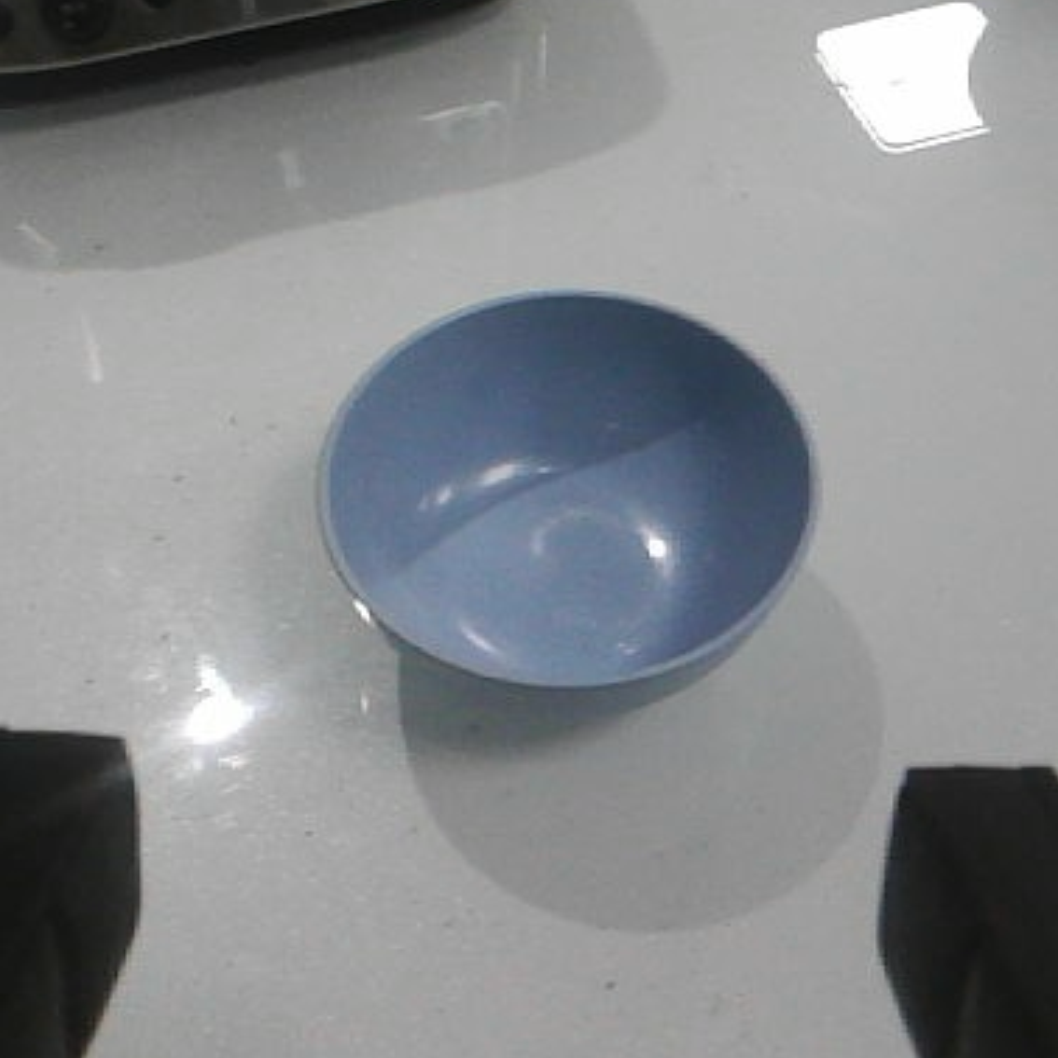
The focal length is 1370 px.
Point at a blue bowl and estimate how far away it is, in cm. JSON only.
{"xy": [569, 480], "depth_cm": 42.4}
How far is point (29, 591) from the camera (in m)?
0.417
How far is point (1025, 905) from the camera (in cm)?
8.8
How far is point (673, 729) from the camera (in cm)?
38.3
